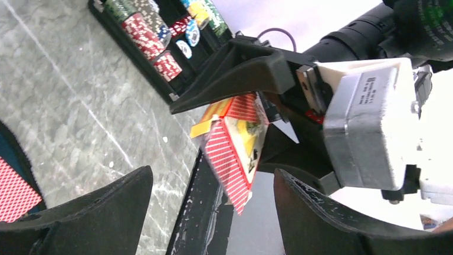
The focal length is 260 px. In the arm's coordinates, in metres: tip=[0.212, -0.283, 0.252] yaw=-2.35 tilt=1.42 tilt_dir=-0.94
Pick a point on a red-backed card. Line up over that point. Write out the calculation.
Red-backed card: pixel (5, 197)
Where the gripper would land: (211, 173)
Error right in the image: about -0.068 m
Error up in the image: about 0.010 m (as if seen from straight overhead; perspective puts the point's pixel below the landing spot)
Image right, in the arm's axes = (cos(yaw), sin(yaw)) = (cos(-2.35), sin(-2.35)) = (-0.703, -0.711)
Image up, in the arm's axes = (-sin(yaw), cos(yaw)) = (0.711, -0.703)
Move = error right * image right + error up * image up = -0.068 * (-0.703, -0.711) + 0.010 * (0.711, -0.703) = (0.055, 0.041) m
Goal = tip + move = (0.212, -0.283) + (0.055, 0.041) = (0.267, -0.242) m
Distance to move = sqrt(0.055^2 + 0.041^2) = 0.069 m
Lined up already (within 0.02 m)? 0.069 >= 0.02, so no
